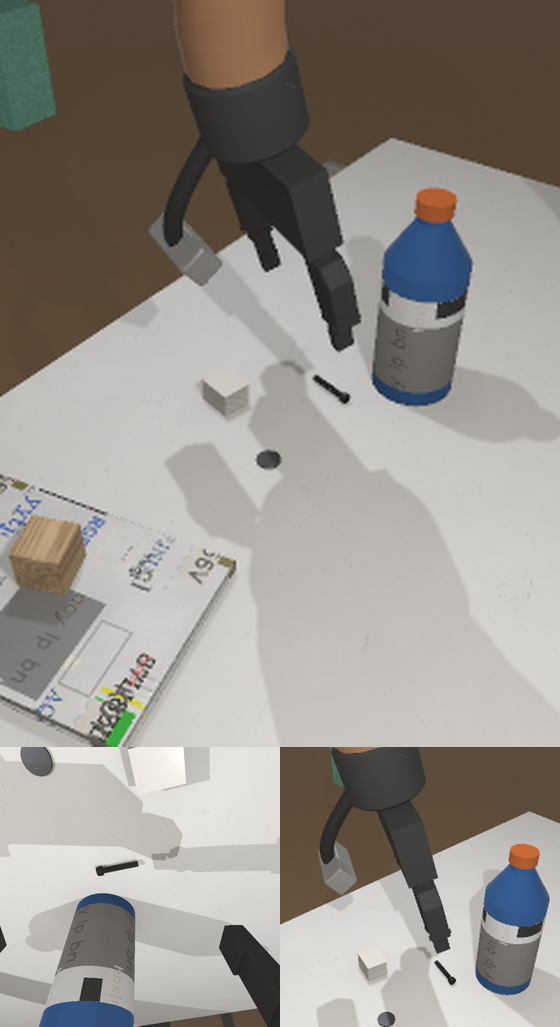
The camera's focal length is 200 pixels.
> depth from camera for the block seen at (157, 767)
0.117 m
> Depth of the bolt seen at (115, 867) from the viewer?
0.183 m
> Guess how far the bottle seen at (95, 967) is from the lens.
0.150 m
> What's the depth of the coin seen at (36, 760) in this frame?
0.131 m
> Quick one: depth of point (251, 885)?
0.207 m
